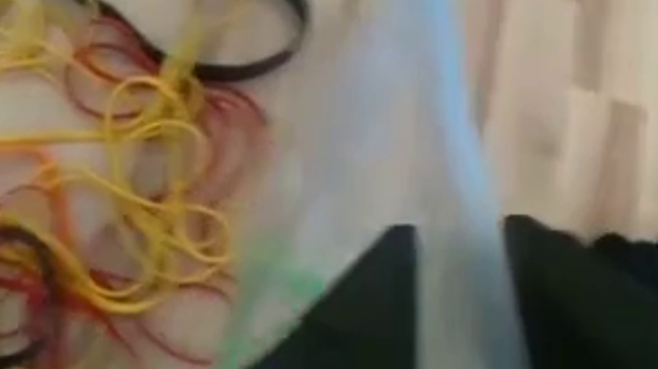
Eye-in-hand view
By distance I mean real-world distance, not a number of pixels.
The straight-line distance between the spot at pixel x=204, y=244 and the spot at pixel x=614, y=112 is 221 mm.
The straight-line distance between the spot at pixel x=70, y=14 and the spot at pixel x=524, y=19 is 222 mm.
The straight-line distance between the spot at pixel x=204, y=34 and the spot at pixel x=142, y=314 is 124 mm.
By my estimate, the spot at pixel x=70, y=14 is 315 mm from the camera.
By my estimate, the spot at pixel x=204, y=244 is 304 mm from the camera.
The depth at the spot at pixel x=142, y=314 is 293 mm.
